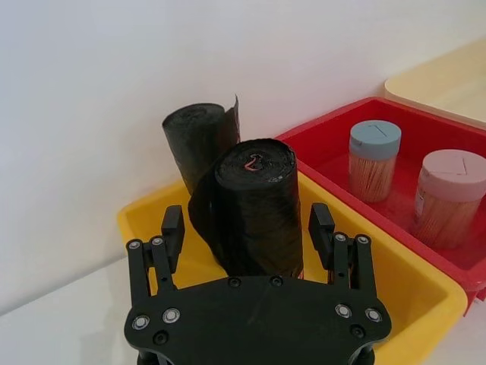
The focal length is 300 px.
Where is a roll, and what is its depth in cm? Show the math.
Position in the image: (201, 131)
Edge pixels: (174, 155), (239, 129)
Apparent size = √((239 - 174)² + (155 - 129)²) = 70 px
Real size ≈ 5.5 cm
Distance = focal length × real size / apparent size = 300 × 5.5 / 70 = 23.6 cm
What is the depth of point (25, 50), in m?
0.23
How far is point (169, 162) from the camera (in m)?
0.34
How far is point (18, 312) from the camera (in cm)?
31.9
